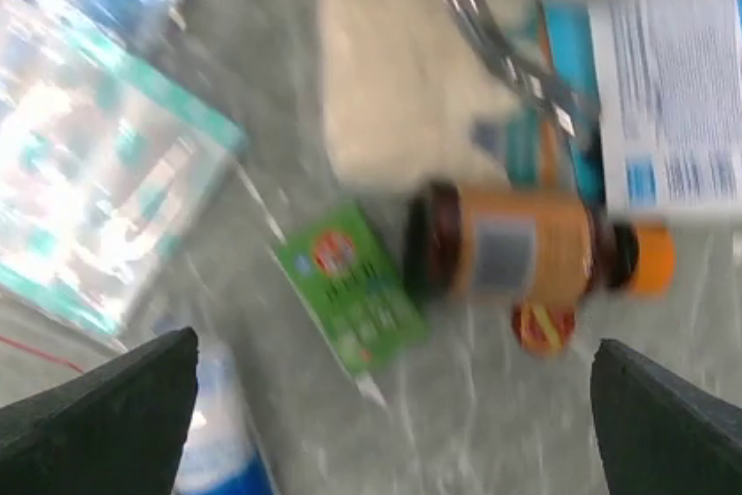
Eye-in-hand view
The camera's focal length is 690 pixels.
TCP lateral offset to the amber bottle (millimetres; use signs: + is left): -33
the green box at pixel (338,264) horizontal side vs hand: left
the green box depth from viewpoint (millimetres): 252
